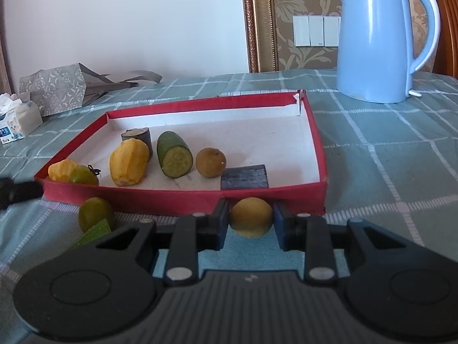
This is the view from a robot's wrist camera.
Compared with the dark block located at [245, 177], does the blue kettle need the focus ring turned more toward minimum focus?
no
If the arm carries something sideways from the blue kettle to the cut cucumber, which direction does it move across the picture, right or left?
left
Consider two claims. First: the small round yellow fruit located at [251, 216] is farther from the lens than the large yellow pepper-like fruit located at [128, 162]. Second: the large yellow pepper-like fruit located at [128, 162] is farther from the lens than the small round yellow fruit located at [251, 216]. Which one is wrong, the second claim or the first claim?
the first claim
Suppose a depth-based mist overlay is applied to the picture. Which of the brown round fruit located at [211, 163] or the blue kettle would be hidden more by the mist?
the blue kettle
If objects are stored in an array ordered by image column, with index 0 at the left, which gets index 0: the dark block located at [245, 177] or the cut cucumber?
the cut cucumber
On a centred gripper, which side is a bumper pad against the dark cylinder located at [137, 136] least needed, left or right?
right
